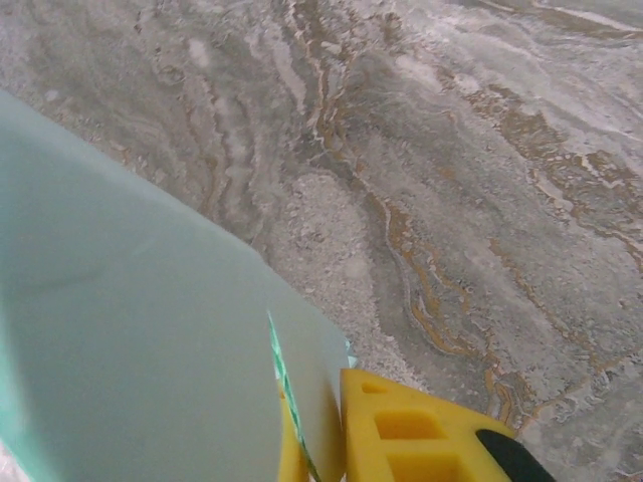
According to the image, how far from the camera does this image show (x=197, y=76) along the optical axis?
10.79 inches

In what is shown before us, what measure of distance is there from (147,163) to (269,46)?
11.8 centimetres

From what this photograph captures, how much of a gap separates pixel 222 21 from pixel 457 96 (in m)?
0.184

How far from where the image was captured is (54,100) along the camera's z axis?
0.285 m

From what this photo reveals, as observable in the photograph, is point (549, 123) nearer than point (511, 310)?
No

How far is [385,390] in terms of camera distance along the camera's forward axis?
0.079 m

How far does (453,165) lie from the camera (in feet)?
0.721

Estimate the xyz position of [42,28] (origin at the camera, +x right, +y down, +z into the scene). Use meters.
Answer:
(-0.230, -0.175, 0.320)

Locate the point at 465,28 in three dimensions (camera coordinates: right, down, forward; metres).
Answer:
(0.094, -0.141, 0.257)

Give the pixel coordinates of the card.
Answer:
(131,341)

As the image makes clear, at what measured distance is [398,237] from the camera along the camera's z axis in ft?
0.682

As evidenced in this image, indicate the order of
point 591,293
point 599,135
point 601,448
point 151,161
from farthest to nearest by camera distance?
point 151,161 > point 599,135 > point 591,293 > point 601,448

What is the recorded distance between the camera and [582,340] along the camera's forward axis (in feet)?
0.579

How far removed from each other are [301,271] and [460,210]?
91 mm

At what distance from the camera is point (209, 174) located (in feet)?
0.789

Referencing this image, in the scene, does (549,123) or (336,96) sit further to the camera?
(336,96)

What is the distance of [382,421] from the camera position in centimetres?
7.1

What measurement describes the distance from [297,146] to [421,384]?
0.492 ft
